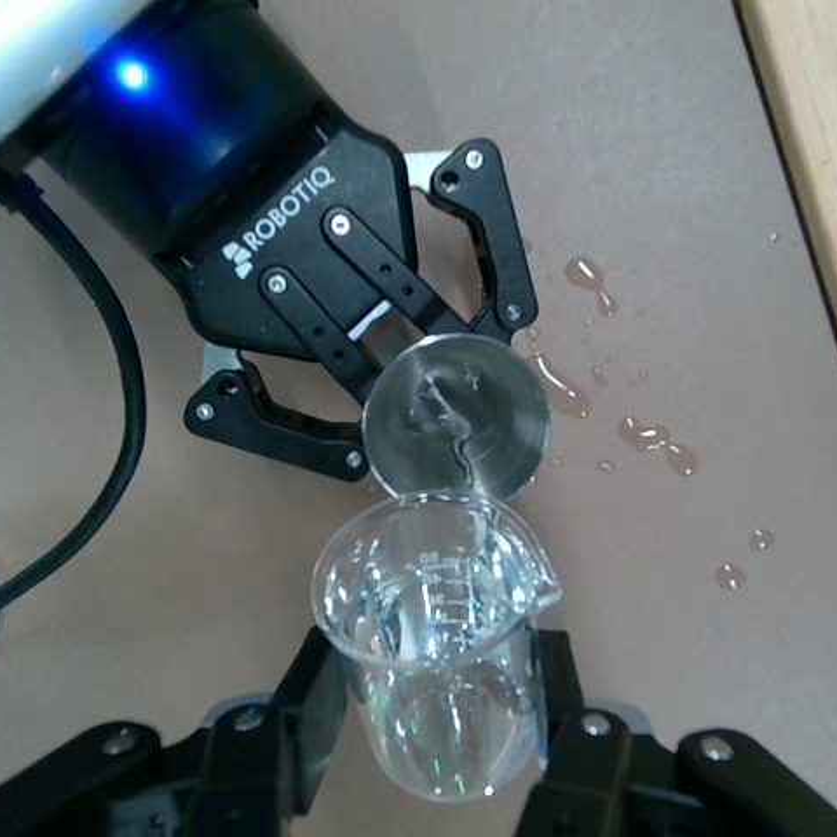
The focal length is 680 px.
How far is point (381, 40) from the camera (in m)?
0.278
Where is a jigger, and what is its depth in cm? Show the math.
Location: (452, 415)
Edge pixels: (363, 411), (548, 420)
Apparent span = sqrt((548 - 363)^2 + (420 - 411)^2) = 185 px
Real span ≈ 4.4 cm
Distance = focal length * real span / apparent span = 680 * 4.4 / 185 = 16.2 cm
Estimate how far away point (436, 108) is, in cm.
28.1
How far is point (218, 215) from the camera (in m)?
0.150
